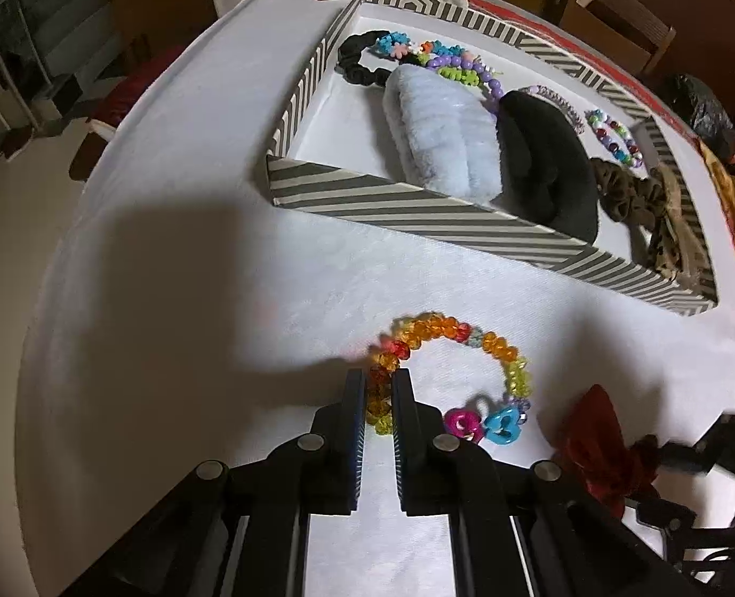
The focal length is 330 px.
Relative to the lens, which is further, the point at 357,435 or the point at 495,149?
the point at 495,149

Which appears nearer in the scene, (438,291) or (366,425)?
(366,425)

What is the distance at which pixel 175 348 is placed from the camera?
12.2 cm

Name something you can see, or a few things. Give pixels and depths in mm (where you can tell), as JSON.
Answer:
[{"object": "white table", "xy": [166, 311], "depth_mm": 126}, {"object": "bead bracelet", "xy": [486, 341]}]

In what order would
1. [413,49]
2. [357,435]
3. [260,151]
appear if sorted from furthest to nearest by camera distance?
[413,49] > [260,151] > [357,435]

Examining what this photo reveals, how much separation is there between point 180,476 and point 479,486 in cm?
11.9

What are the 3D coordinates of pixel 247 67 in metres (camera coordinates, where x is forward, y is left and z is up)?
(0.176, 0.086, 0.160)

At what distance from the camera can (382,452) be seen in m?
0.124

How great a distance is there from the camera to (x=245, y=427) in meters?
0.119

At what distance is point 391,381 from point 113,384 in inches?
4.92

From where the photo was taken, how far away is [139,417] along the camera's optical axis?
111 mm

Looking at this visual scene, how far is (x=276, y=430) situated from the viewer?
12.0 centimetres

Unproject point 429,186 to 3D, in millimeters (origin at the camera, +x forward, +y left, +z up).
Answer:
(136, -27, 49)

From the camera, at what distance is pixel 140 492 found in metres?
0.100

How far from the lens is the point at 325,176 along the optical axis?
0.120m

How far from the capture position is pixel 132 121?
0.527 feet

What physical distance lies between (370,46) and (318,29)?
54mm

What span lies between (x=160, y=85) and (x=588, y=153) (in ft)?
1.142
